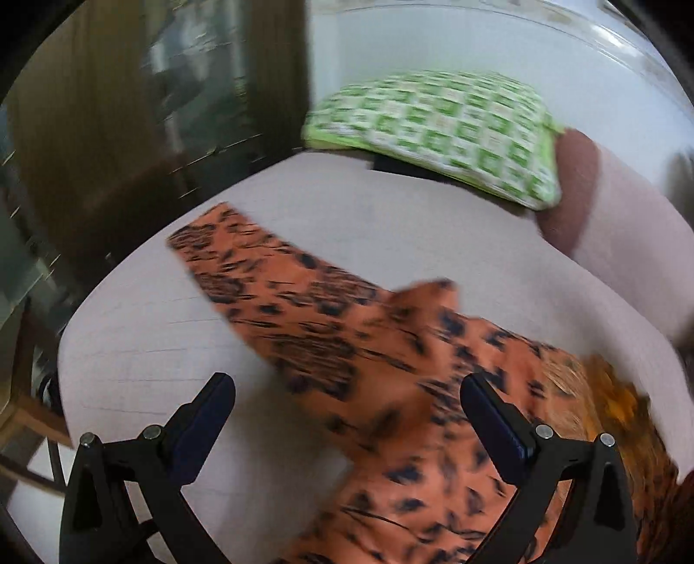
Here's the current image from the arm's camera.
Query: From where this photo was taken, how far away is the point at (325, 462), in mm? Number only.
Result: 170
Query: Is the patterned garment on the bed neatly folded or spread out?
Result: Spread out
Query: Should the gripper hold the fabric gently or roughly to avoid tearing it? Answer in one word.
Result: Gently
Query: Answer this for the image: the pale quilted bed at (369, 226) closer to the camera than the point at (189, 171)? Reply YES or NO.
Result: YES.
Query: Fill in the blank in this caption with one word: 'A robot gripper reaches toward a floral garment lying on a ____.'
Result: bed
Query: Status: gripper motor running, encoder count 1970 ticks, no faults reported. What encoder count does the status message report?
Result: 1970 ticks
Query: Which of the green checked pillow at (443, 130) and the orange floral garment at (347, 347) is at the greater distance from the camera?
Result: green checked pillow
Query: What is the distance between the camera and the point at (247, 189), in mm? Number only.
Result: 444
